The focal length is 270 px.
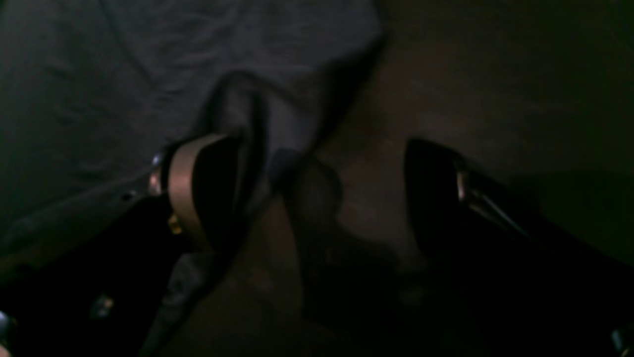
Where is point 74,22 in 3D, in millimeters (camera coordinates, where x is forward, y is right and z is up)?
(215, -197, 126)

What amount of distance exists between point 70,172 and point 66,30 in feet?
0.397

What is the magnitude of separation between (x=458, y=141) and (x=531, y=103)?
25mm

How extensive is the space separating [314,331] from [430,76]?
13.6 centimetres

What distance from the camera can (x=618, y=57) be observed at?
8.1 cm

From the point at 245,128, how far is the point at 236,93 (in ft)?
0.068

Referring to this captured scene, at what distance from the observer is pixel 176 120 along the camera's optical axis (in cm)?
17.5

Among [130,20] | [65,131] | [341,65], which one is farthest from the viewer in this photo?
[65,131]

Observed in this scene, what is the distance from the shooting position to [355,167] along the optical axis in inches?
4.88

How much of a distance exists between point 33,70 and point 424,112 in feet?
1.179

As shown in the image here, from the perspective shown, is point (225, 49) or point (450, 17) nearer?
point (450, 17)

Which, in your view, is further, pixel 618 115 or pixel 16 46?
pixel 16 46

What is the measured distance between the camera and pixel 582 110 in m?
0.087

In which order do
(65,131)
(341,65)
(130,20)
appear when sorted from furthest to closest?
(65,131) > (130,20) > (341,65)

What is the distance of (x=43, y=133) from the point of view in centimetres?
26.3

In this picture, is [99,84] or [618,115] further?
[99,84]

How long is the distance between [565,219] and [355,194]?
2.96 inches

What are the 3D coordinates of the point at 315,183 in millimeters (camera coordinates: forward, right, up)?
(134, -2, -2)

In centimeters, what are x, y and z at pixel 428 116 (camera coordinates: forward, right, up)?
(10.7, 4.3, 2.5)

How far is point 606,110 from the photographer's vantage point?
0.276 feet

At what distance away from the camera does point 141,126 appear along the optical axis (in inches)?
7.54

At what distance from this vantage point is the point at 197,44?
0.521 feet

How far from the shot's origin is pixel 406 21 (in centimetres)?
10.7
